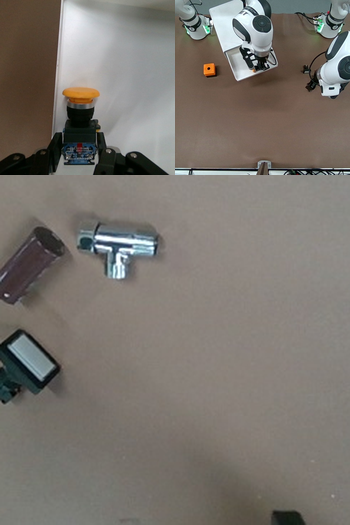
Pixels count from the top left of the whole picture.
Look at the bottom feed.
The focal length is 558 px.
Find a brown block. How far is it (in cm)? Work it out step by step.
Pixel: (29, 264)
Endpoints: (12, 254), (40, 278)
Apparent size = √((40 − 12)² + (278 − 254)²) = 37 px
True size ≈ 2.7 cm
Distance = focal length × true size / apparent size = 558 × 2.7 / 37 = 40.7 cm
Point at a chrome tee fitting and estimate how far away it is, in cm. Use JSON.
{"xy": [117, 245], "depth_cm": 40.7}
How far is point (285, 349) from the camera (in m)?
0.42
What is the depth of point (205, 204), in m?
0.40
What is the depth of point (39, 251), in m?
0.42
